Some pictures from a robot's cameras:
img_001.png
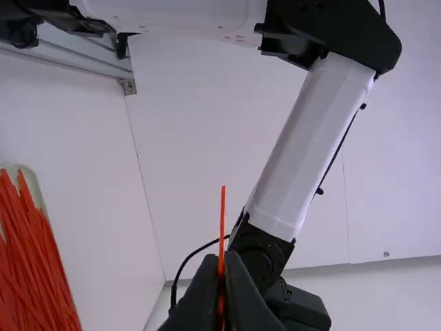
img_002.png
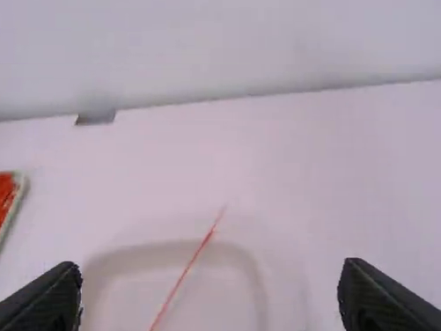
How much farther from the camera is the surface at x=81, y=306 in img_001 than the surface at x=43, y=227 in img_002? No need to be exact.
7 cm
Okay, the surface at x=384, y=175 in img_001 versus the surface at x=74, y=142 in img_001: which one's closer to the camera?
the surface at x=74, y=142 in img_001
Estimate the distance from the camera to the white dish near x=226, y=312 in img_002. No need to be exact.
approximately 33 cm
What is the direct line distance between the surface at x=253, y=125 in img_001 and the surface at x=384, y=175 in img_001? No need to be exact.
approximately 41 cm
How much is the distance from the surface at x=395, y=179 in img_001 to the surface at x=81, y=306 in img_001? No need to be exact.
approximately 85 cm
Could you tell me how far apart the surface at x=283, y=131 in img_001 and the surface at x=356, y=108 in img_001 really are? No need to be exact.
approximately 7 cm
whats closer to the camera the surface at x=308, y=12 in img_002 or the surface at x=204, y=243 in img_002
the surface at x=204, y=243 in img_002
